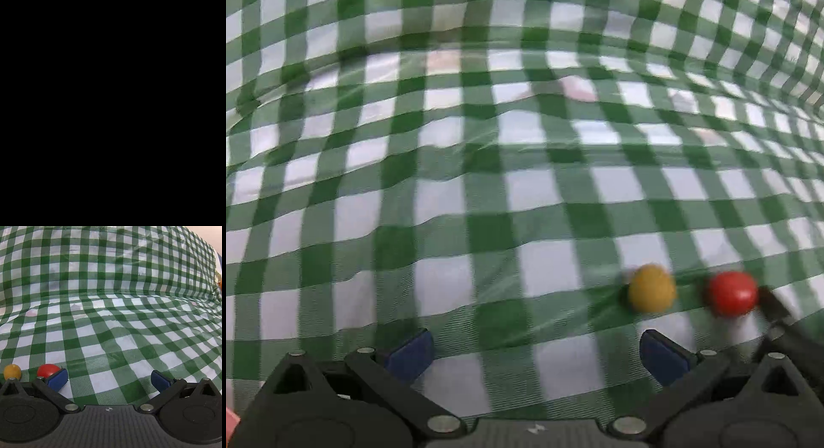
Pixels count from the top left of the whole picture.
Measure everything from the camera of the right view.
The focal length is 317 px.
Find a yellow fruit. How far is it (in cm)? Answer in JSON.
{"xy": [652, 287], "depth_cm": 16.5}
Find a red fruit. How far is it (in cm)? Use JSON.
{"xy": [732, 293], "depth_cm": 17.4}
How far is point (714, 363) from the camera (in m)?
0.084
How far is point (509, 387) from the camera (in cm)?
14.6
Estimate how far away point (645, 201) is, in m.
0.212
